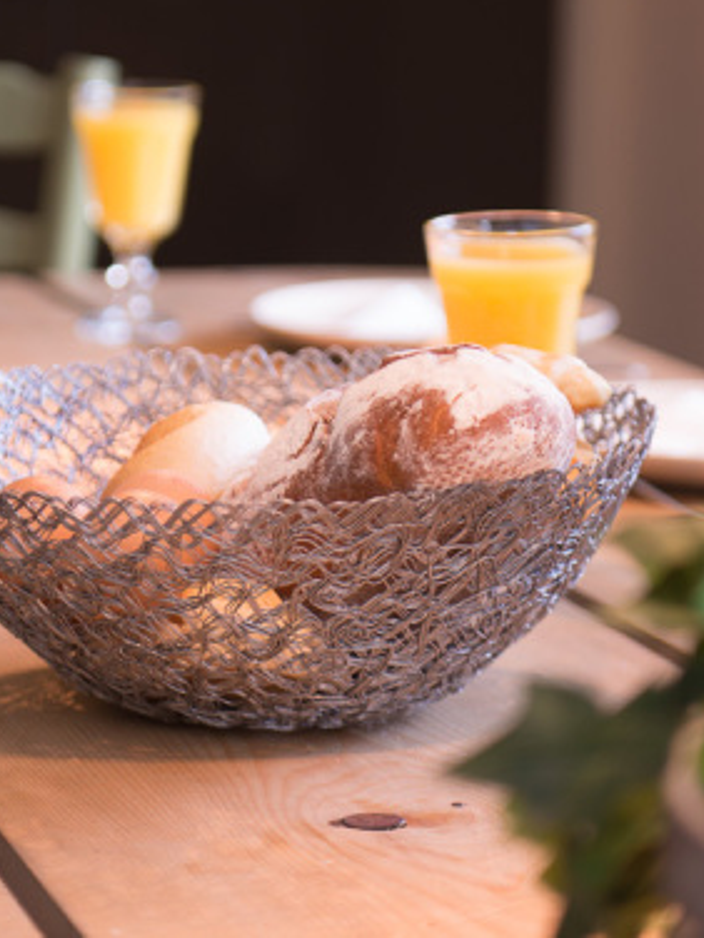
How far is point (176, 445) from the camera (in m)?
0.809
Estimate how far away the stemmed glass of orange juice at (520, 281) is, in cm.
114.0
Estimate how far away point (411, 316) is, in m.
1.506
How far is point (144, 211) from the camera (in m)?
1.620
